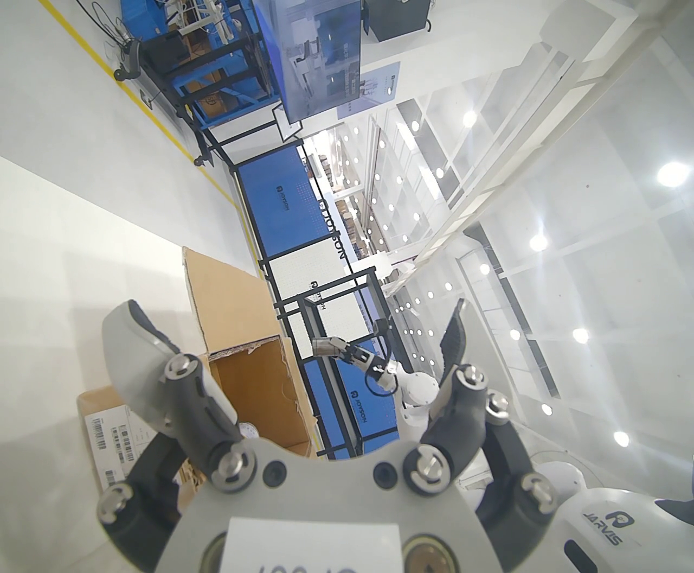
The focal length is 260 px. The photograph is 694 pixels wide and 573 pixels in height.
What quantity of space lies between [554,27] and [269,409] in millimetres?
5498

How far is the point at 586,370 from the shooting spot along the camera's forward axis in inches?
165.37

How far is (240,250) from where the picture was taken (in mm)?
3071

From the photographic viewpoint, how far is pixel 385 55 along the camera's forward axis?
118.45 inches

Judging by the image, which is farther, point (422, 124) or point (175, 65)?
point (422, 124)

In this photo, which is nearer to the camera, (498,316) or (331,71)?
(331,71)

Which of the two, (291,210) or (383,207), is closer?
(291,210)

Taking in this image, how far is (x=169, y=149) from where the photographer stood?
213.3cm

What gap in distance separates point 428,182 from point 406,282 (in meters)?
2.328

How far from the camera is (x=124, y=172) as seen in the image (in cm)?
148.1

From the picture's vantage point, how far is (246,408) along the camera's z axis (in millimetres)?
544

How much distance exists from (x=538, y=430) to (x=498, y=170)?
4939 mm

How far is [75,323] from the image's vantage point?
0.290 m

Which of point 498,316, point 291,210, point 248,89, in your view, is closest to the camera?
point 248,89

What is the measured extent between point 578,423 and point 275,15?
7.249 metres

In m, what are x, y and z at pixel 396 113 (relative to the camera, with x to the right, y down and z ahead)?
(1.134, -3.131, 4.458)

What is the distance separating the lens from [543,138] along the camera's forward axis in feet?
13.668

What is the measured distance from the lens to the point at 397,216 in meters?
5.626

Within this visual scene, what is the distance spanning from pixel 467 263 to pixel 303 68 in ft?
15.614

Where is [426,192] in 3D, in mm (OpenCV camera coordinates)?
(1898, -1969, 5145)

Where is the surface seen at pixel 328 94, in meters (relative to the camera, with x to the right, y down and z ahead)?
(-0.027, -1.983, 2.552)

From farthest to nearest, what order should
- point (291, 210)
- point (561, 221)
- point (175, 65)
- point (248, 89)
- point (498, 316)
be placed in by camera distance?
1. point (498, 316)
2. point (561, 221)
3. point (291, 210)
4. point (248, 89)
5. point (175, 65)

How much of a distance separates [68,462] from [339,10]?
9.295 feet
